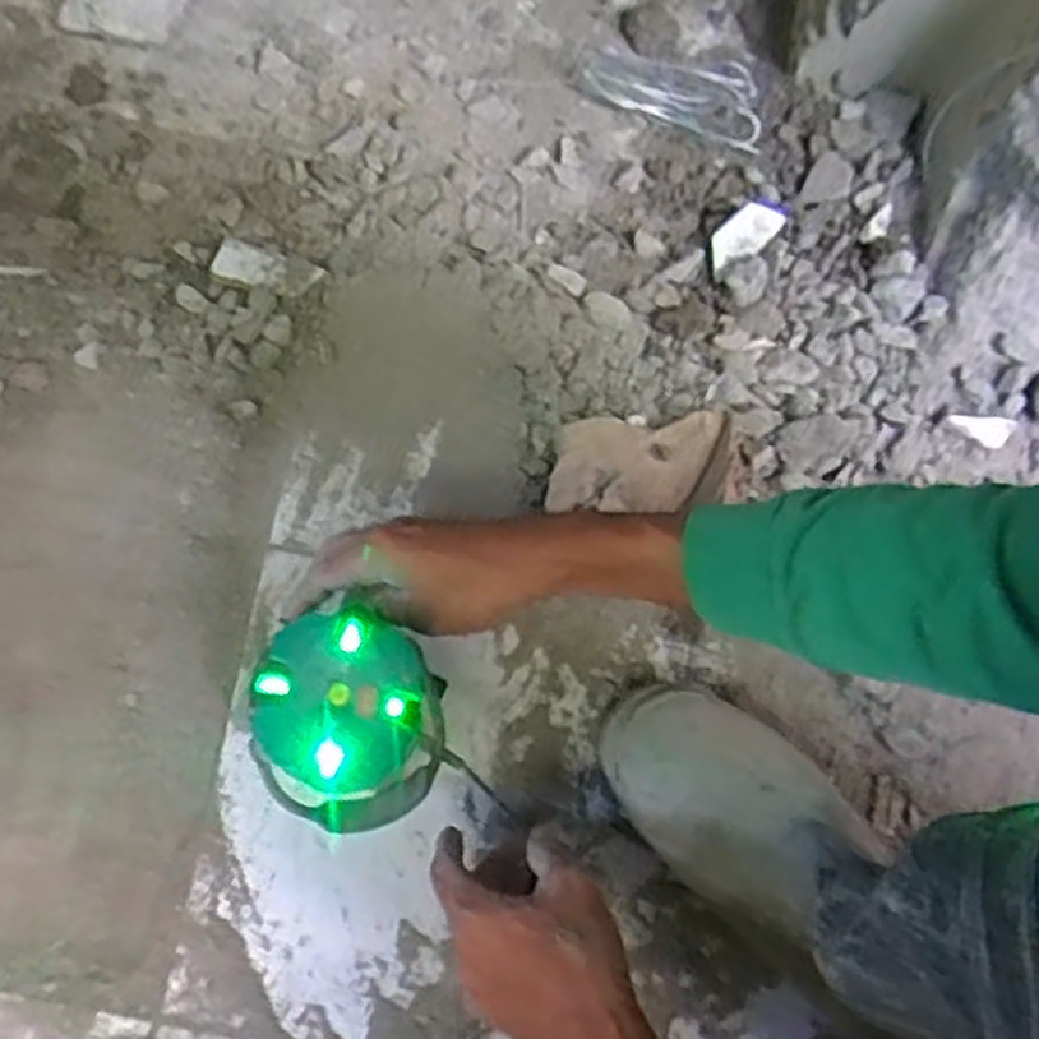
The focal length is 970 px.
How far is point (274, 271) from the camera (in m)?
0.68
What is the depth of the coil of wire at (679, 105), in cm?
74.5
